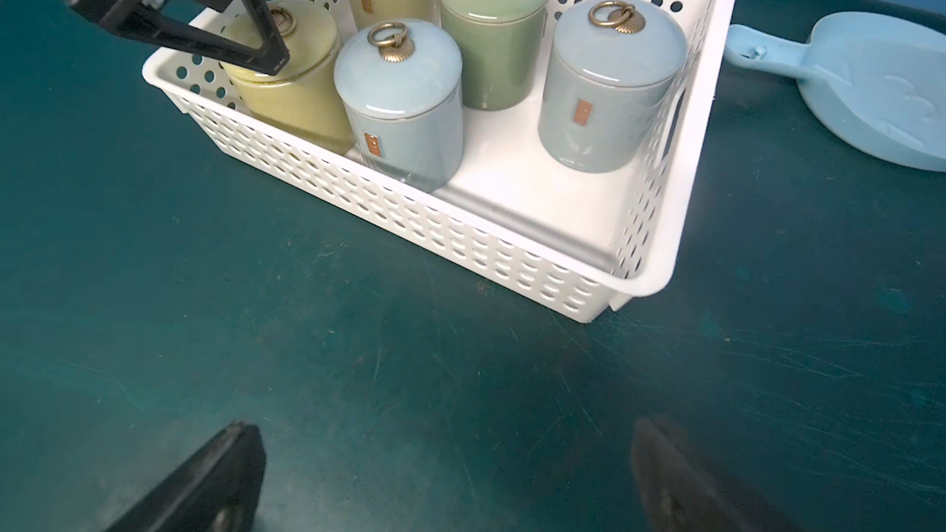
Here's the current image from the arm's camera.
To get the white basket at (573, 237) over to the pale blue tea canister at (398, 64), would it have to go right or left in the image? left
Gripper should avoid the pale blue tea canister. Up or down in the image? down
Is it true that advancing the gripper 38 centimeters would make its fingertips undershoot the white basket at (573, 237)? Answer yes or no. no
